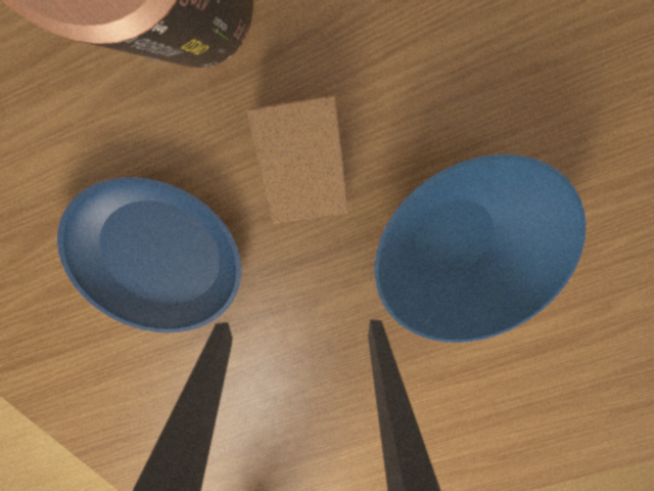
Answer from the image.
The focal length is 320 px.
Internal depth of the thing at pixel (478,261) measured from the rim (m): 0.041 m
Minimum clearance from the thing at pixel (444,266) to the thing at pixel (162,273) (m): 0.101 m
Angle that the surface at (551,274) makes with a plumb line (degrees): 35°
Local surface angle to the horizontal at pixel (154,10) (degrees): 45°
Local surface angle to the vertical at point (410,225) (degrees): 48°
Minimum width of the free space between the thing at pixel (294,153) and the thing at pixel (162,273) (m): 0.035 m
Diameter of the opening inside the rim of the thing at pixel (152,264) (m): 0.123 m
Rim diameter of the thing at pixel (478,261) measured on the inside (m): 0.140 m
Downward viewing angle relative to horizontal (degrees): 64°
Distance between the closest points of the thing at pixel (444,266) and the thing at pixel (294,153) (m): 0.027 m
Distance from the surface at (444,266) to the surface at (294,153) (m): 0.158 m
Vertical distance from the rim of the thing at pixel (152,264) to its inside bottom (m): 0.014 m
